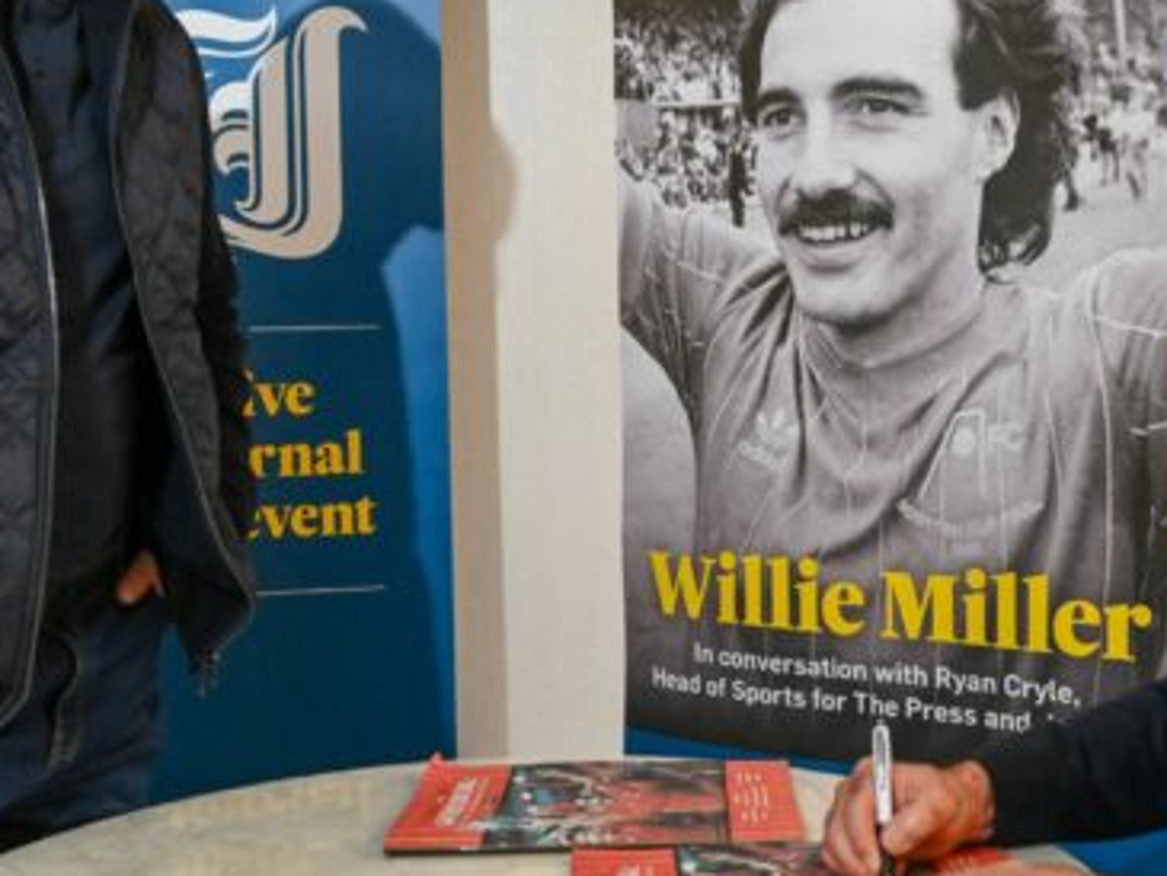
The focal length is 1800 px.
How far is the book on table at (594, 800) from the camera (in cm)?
169.3
